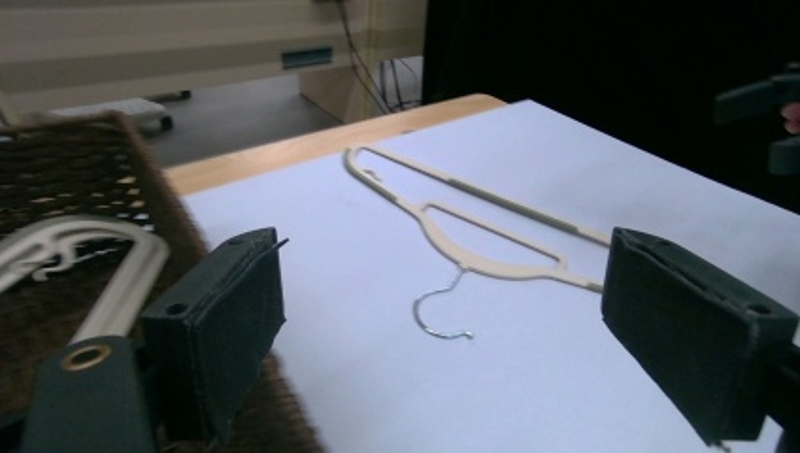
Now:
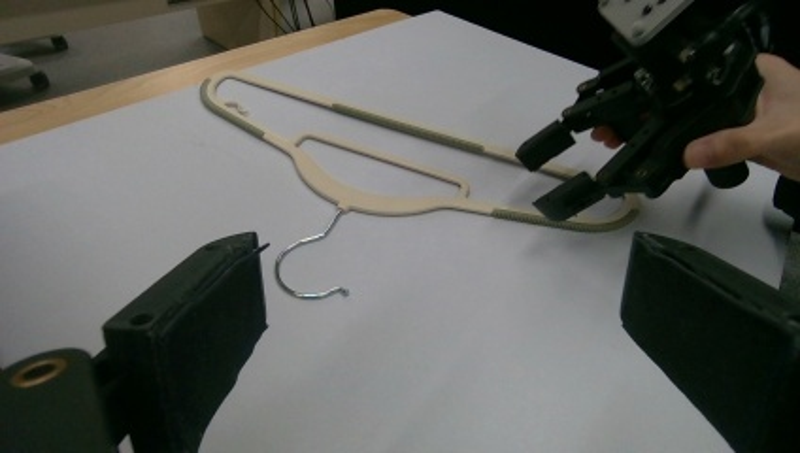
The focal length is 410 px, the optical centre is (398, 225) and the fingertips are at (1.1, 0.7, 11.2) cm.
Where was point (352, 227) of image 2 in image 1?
[471, 284]
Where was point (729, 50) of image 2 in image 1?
out of view
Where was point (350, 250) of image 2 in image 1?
[471, 302]
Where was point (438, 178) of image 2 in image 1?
[540, 251]
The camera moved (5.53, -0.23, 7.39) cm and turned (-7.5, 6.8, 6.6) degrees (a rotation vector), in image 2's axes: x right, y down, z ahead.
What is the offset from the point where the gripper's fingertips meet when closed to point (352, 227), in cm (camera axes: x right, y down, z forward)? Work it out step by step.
Same point in image 1: (471, 284)
Lens distortion: small
With the camera's turn undone = (471, 284) rotated by (7.5, -6.8, -6.6) degrees = (424, 224)
Parallax in x = 424 - 352 = 72 px
Pixels from centre = 424 - 398 = 26 px
Depth = (focal length * move right - pixels from centre * move ahead) / parallax = (410 * 5.53 - 26 * 7.39) / 72 = (2267.3 - 192.14) / 72 = 2075.16 / 72 = 28.8 cm
Right of the camera = (x - centre x) * depth / focal length = (352 - 398) * 28.8 / 410 = -3.2 cm
Down from the camera = (y - centre y) * depth / focal length = (227 - 225) * 28.8 / 410 = 0.1 cm
From the fingertips = (right, down, depth) - fingertips = (-3.2, 0.1, 28.8) - (1.1, 0.7, 11.2) = (-4.3, -0.6, 17.6) cm
Between the fingers? no
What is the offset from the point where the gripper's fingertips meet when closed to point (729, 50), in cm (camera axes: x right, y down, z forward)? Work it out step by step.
Same point in image 1: out of view, so can't triangulate
Estimated depth: about 20.7 cm
Right of the camera: about 16.9 cm
Down from the camera: about -9.0 cm
From the fingertips = (right, down, depth) - fingertips = (16.9, -9.0, 20.7) - (1.1, 0.7, 11.2) = (15.8, -9.7, 9.5) cm
Between the fingers? no
